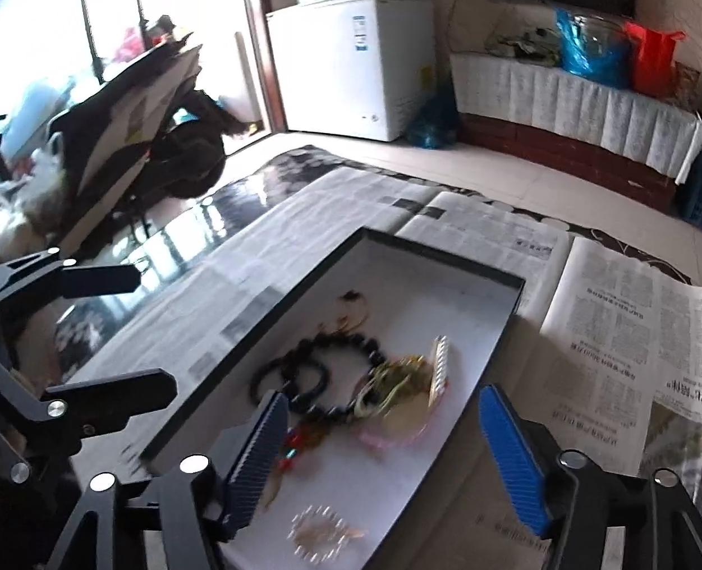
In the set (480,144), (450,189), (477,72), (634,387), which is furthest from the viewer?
(480,144)

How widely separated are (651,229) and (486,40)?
4.336 ft

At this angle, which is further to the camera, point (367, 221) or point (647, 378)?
point (367, 221)

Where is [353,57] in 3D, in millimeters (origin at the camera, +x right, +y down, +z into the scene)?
(-18, -1131, 1451)

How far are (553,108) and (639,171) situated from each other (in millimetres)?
471

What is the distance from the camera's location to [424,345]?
0.28m

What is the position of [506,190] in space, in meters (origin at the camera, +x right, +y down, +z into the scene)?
(0.619, -0.393, 1.265)

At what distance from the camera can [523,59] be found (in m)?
1.20

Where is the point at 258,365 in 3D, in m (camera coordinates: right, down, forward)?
(-0.079, 0.067, 0.279)

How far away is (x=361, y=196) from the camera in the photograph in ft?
1.54

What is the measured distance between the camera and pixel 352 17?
1.29 metres

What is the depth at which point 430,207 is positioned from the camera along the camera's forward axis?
0.42m

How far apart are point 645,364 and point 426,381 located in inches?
7.94

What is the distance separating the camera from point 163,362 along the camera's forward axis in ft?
1.02

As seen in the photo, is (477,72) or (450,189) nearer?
(450,189)

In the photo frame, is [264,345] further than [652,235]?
No

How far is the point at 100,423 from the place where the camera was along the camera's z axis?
8.8 centimetres

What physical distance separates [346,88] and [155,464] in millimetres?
1830

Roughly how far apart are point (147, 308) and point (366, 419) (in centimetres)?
30.8

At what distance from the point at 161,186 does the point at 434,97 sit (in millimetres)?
1497

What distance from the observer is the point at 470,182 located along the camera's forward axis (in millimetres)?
1336

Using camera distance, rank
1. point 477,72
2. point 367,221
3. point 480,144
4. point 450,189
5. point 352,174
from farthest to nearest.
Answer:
point 480,144 → point 477,72 → point 352,174 → point 450,189 → point 367,221

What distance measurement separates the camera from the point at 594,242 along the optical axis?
0.34 meters
